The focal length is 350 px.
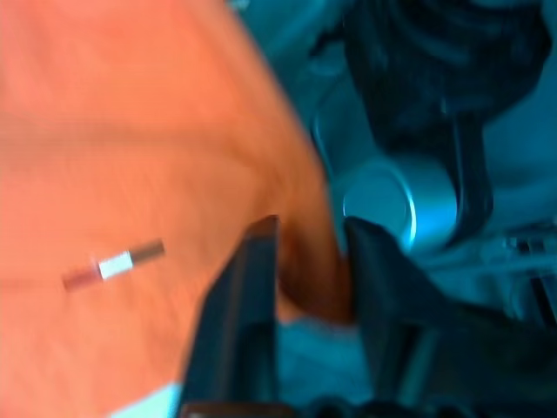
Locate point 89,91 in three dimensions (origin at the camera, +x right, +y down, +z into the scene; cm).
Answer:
(-7.5, -4.7, 13.3)

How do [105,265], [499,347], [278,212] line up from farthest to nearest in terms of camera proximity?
[105,265]
[278,212]
[499,347]

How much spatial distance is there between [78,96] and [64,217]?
0.049 m

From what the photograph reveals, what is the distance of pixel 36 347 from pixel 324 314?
129 millimetres

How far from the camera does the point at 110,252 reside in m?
0.136

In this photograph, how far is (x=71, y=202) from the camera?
136 millimetres

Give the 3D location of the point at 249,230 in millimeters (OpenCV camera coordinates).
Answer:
(-8, 5, 90)

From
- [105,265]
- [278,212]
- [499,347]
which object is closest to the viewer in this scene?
[499,347]

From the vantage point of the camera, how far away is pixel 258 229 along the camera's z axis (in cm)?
8.8

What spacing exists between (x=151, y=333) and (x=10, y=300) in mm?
62

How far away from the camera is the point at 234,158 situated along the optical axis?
11.1cm

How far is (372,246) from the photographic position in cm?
8.0

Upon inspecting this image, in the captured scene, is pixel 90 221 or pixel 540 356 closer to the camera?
pixel 540 356

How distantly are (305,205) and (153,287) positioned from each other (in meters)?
0.078

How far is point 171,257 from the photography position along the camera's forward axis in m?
0.129

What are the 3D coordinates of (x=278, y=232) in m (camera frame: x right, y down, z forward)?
(-0.001, 0.006, 0.084)

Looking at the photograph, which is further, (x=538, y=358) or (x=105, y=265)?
(x=105, y=265)

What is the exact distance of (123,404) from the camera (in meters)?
0.144

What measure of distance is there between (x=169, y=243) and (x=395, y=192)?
17.3 centimetres

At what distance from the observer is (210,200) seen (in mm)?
118

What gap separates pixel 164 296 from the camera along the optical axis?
13.5 cm

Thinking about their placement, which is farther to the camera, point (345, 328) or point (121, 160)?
point (121, 160)
